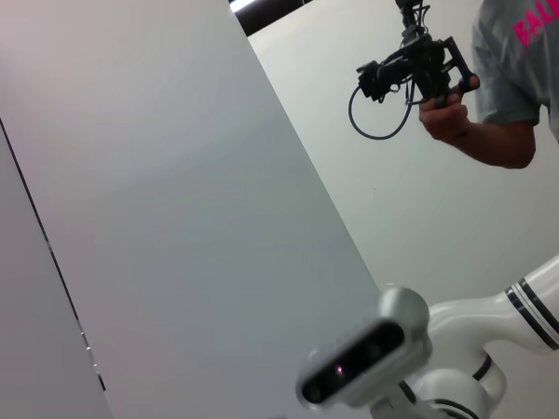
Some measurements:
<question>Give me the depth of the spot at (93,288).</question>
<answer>83.6 cm or so.</answer>
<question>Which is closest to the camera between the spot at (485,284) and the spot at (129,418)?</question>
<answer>The spot at (129,418), it seems.</answer>
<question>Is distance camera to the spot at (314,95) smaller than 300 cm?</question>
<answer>yep</answer>
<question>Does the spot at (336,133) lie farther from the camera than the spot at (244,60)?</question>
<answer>yep</answer>
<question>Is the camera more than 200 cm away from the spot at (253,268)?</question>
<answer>nope</answer>
